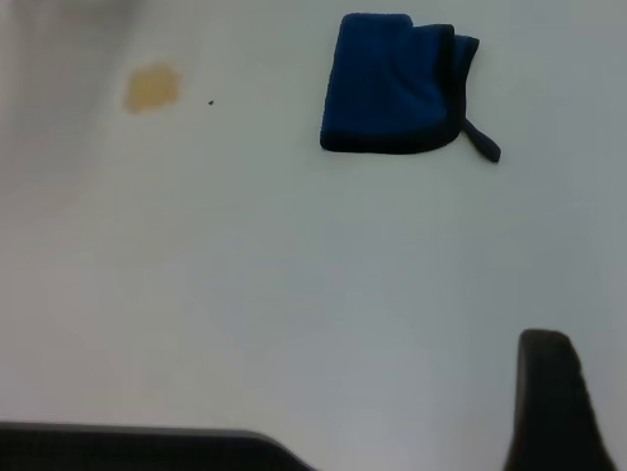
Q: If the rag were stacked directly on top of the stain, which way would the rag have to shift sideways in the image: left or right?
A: Left
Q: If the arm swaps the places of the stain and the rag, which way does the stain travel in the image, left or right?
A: Right
